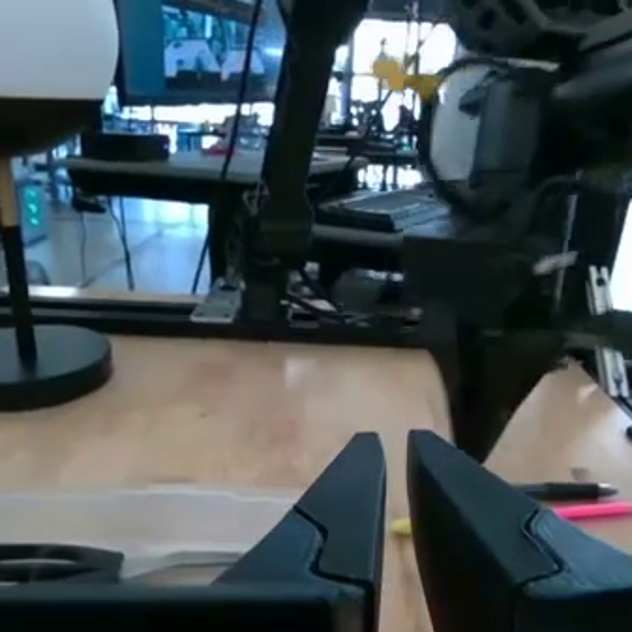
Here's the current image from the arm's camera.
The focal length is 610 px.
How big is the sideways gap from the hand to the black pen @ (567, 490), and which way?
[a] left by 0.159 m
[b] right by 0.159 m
b
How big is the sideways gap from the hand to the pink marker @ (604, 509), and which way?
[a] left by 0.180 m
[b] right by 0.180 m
b
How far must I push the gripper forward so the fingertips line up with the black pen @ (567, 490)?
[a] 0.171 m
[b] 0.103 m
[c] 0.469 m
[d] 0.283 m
d
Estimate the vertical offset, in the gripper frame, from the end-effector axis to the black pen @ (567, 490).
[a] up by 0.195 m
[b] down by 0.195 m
b
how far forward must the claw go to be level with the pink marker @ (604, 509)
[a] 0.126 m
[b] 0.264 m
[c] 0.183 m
b
